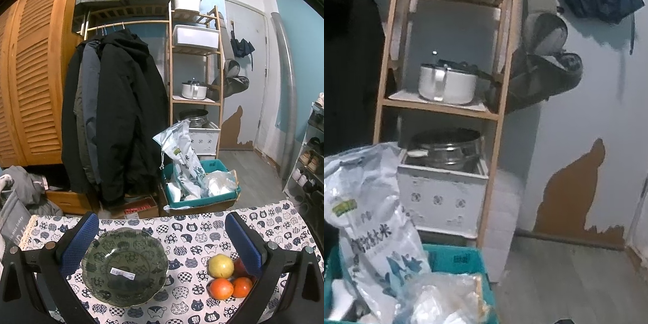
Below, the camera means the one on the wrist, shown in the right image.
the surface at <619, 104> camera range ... 1657 millimetres
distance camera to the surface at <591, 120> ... 1668 millimetres
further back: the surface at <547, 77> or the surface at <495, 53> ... The surface at <495, 53>
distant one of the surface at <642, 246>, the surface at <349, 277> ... The surface at <642, 246>
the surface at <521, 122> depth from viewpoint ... 1149 millimetres
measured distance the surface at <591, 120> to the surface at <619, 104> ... 181 millimetres
